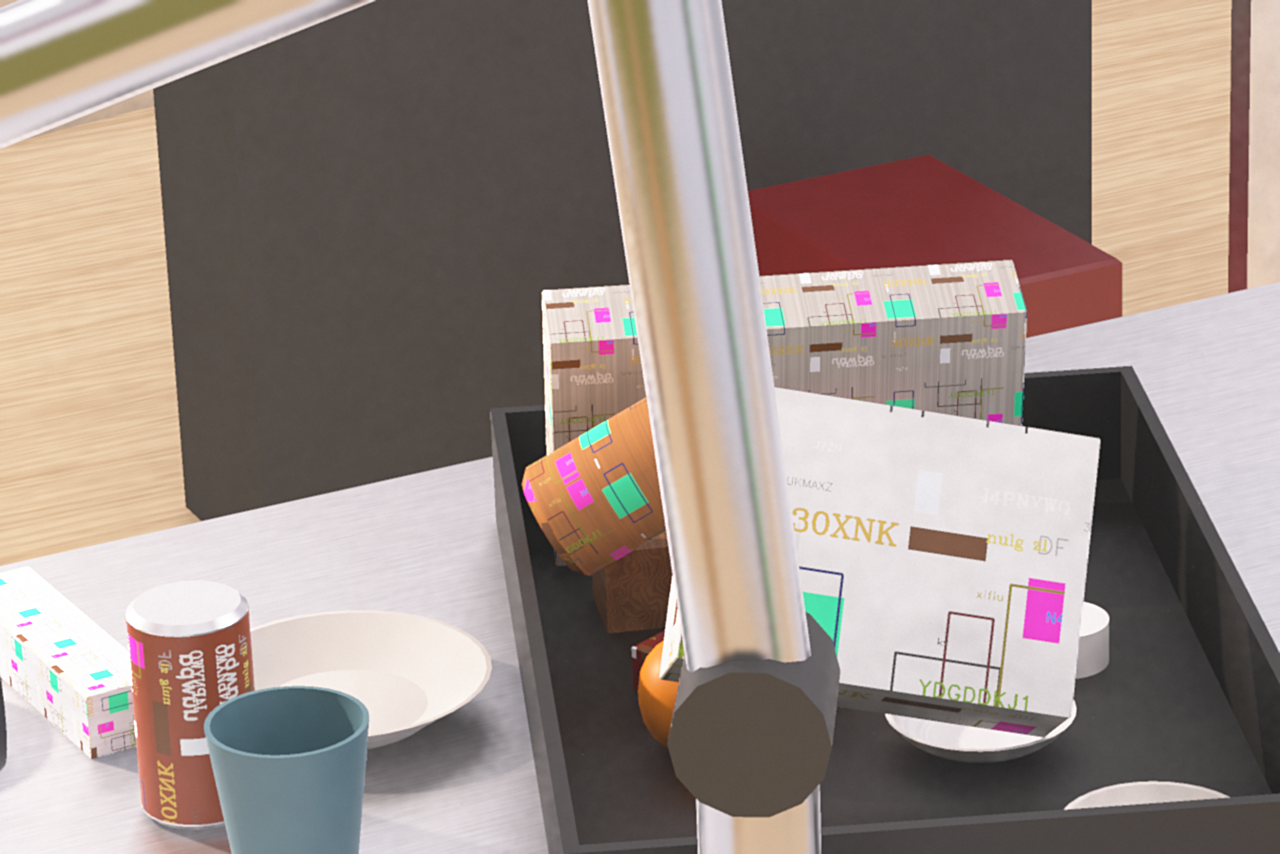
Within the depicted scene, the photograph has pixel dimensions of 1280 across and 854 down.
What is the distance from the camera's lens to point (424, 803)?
2.579 meters

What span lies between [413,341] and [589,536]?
1.663m

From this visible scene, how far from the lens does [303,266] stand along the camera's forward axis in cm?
426.6

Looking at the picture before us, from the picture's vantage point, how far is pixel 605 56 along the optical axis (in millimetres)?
2093

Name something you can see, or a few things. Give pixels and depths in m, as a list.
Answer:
- can (182, 690): 2.523 m

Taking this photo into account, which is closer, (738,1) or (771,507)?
(771,507)

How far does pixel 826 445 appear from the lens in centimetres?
253.0

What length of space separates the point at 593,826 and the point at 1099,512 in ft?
1.661

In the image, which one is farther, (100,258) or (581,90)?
(100,258)

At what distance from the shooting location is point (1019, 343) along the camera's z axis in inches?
109.62

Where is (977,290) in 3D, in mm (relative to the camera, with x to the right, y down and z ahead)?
(199, -81, 2790)

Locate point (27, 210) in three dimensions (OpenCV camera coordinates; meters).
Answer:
(-0.694, -0.245, 5.350)

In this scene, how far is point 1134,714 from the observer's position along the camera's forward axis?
8.671ft

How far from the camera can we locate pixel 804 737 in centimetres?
218.6

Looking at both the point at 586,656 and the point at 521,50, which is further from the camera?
the point at 521,50

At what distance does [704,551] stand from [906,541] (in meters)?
0.372

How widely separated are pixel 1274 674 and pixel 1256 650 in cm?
4.6

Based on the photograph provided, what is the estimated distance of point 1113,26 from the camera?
5.842 m
